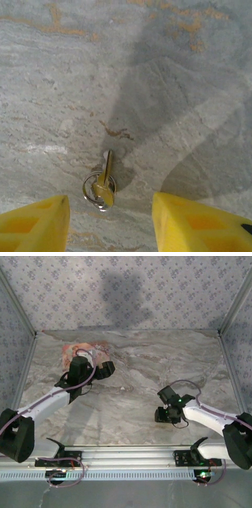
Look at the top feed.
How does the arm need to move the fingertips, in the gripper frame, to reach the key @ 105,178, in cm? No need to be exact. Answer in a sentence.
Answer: To land the fingertips on the key @ 105,178, translate the gripper 0 cm left, 1 cm up and 0 cm forward.
